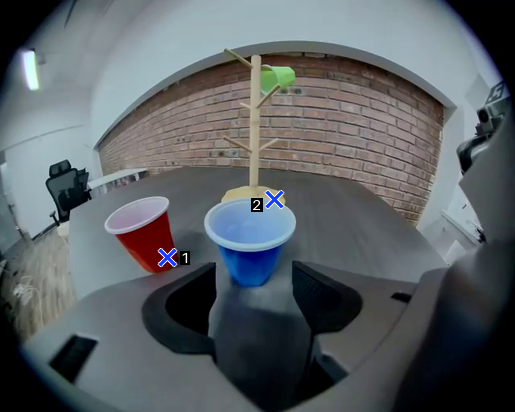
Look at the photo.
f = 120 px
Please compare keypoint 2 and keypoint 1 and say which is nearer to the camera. Keypoint 1.
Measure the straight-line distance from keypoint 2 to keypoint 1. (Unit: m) About 0.240 meters.
